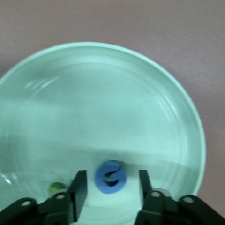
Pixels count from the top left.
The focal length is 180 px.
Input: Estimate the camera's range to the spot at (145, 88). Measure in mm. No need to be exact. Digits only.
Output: 162
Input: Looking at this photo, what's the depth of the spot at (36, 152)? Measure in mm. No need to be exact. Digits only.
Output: 183
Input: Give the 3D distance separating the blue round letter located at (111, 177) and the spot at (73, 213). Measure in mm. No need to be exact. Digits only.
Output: 62
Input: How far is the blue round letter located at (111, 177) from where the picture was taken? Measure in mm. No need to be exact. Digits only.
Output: 178
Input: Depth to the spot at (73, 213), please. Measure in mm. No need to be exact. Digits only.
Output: 121
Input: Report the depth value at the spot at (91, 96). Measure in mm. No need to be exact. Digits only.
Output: 170
